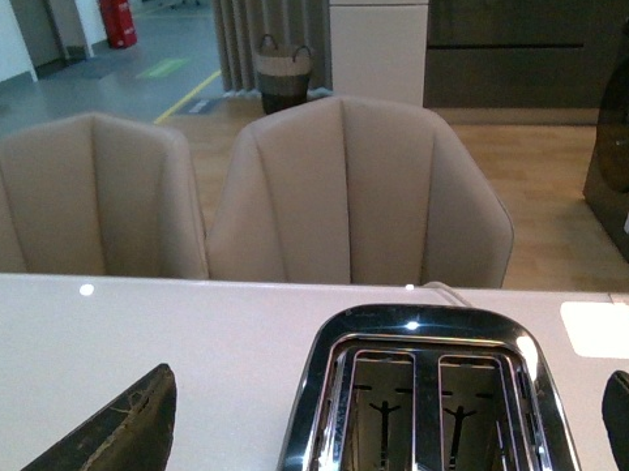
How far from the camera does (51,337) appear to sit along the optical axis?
657 millimetres

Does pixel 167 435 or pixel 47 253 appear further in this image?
pixel 47 253

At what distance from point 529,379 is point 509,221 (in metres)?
0.569

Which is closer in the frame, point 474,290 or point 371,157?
point 474,290

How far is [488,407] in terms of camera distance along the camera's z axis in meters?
0.328

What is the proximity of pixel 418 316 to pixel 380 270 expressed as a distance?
0.579m

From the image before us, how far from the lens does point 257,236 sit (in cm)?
83.8

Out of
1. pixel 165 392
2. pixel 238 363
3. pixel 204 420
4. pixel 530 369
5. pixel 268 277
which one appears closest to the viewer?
pixel 165 392

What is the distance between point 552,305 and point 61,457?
680mm

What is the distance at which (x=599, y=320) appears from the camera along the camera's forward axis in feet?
2.046

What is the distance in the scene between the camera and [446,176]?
0.848m

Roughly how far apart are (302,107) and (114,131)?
309 mm

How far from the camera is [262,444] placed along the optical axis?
495 mm

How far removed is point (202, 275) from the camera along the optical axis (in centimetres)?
78.5

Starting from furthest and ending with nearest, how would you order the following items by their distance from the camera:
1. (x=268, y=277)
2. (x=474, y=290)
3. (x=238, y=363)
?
(x=268, y=277) → (x=474, y=290) → (x=238, y=363)

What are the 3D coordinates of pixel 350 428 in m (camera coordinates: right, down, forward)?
(0.021, 0.114, 0.300)

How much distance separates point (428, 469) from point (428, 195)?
666mm

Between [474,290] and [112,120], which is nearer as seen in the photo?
[474,290]

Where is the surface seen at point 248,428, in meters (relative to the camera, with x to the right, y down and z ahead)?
(-0.066, 0.193, 0.512)

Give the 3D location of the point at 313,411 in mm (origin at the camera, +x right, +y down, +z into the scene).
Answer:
(0, 99, 288)

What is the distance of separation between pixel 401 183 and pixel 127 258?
0.484 meters

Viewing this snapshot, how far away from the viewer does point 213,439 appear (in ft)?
1.653

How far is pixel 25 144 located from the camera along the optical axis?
34.99 inches
